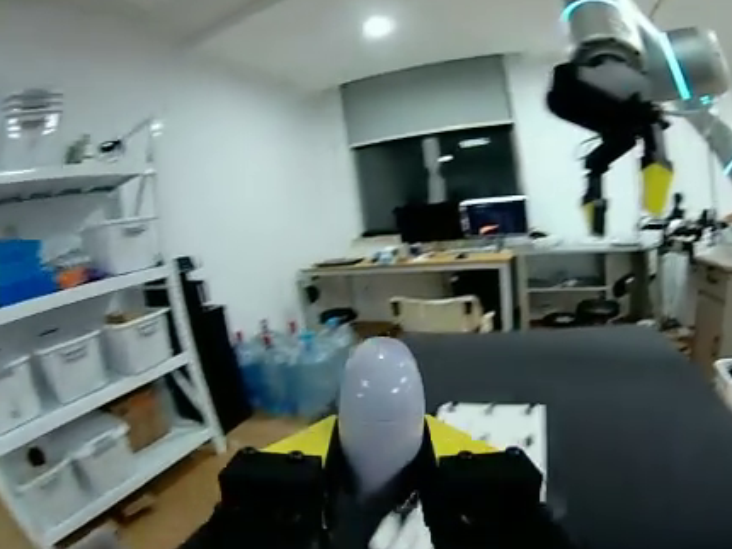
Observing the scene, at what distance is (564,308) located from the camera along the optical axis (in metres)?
2.47

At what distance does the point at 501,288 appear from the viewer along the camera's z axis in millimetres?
2349

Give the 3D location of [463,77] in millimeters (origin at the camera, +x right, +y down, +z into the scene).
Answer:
(864, -1790, 2801)

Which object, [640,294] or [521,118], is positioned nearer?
[640,294]

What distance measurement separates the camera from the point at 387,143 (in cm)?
331.8

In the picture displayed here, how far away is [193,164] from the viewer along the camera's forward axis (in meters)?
2.05

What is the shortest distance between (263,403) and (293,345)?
419 millimetres

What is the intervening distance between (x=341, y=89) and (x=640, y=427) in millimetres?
3697

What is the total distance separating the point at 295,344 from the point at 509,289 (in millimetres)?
1466

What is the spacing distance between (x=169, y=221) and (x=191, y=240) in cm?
20.3

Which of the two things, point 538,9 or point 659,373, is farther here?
point 538,9

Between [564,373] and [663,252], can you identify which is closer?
[564,373]

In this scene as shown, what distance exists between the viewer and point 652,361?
1.658 feet

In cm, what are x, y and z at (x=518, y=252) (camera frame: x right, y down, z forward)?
(107.5, -16.2, 237.7)

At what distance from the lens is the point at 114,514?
1028mm

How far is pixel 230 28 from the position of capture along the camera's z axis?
1.77m

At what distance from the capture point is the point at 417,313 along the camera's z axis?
1.75 meters
